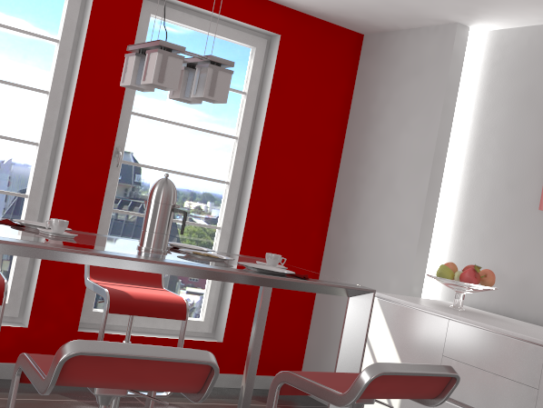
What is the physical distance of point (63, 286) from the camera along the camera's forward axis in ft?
15.8

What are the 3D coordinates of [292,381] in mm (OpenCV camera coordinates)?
(67, 547, 2504)

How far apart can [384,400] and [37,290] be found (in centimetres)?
208

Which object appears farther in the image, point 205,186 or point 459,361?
point 205,186

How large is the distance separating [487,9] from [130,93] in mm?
2214

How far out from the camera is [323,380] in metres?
2.48

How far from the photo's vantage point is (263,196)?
5480 mm

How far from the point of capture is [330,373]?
2.61m

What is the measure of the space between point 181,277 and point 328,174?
1283mm

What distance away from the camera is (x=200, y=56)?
2888mm

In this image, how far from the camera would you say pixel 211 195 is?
541 centimetres

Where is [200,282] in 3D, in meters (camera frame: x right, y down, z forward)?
(-0.48, 0.52, 5.43)

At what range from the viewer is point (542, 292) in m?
4.40

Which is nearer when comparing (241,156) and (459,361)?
(459,361)

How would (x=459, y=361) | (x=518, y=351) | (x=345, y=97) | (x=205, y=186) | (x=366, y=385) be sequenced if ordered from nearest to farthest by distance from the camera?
1. (x=366, y=385)
2. (x=518, y=351)
3. (x=459, y=361)
4. (x=205, y=186)
5. (x=345, y=97)

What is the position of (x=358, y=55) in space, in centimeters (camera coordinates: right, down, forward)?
(63, -107, 579)

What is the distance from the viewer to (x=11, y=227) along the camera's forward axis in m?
2.81

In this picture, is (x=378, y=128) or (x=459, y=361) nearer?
(x=459, y=361)

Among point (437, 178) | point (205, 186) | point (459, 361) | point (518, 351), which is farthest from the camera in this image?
point (205, 186)

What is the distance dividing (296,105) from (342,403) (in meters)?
3.47

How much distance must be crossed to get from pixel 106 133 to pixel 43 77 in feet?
1.58

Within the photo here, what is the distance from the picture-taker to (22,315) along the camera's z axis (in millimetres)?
4833

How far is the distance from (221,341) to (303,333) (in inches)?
25.8
